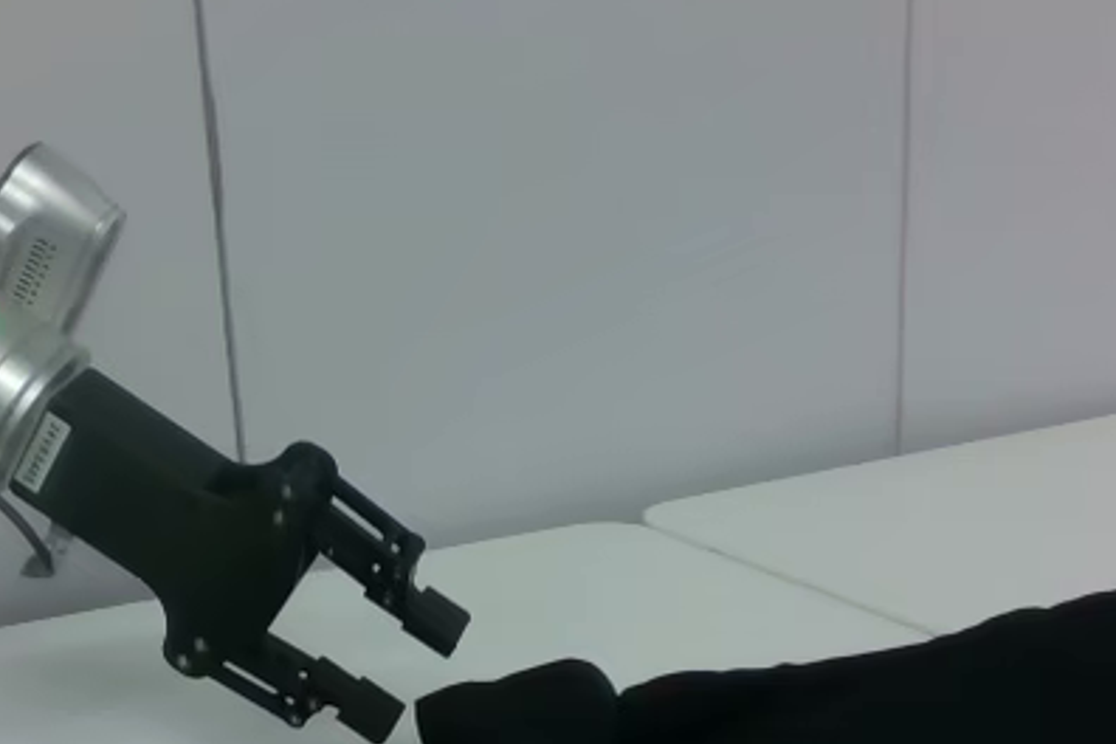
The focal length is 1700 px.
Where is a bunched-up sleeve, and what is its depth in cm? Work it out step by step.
Location: (525, 728)
Edges: (424, 742), (612, 742)
Size in pixels = 612 - 424 = 188 px
Physical size ~ 6.1 cm
Depth = focal length * physical size / size in pixels = 1700 * 6.1 / 188 = 55.2 cm
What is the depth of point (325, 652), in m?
0.710
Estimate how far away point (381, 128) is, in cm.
80.7
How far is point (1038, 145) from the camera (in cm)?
93.9
